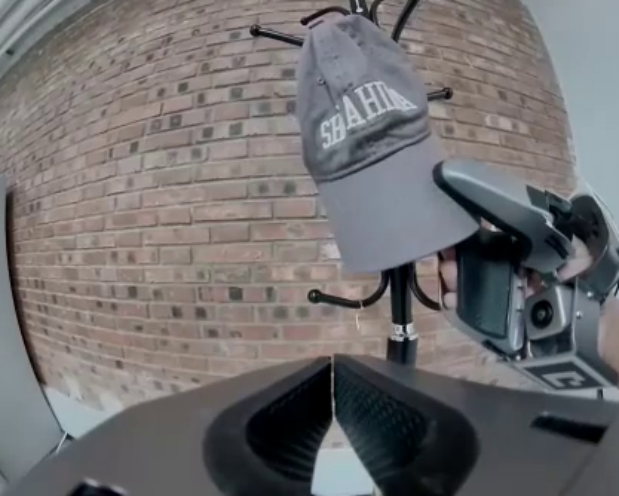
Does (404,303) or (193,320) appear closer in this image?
(404,303)

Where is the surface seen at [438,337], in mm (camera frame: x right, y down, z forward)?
(415, 297, 633)

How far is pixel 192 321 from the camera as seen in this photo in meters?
0.67

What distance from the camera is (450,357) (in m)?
0.64

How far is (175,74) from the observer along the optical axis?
602 millimetres

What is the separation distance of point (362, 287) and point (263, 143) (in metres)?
0.51

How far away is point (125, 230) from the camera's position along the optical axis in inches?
25.82

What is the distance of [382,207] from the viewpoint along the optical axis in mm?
144

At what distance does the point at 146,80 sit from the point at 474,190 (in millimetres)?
1025

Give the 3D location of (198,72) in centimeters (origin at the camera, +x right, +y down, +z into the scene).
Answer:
(-38.2, -57.9, 59.8)

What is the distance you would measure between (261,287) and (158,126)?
0.63 meters

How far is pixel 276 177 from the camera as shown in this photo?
2.025 ft

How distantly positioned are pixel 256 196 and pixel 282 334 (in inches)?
16.30

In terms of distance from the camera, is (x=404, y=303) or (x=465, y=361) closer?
(x=404, y=303)

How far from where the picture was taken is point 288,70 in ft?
1.92

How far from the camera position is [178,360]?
68.4 cm

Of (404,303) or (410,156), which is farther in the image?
(404,303)

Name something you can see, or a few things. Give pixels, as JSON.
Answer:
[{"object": "cap", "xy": [370, 162]}]
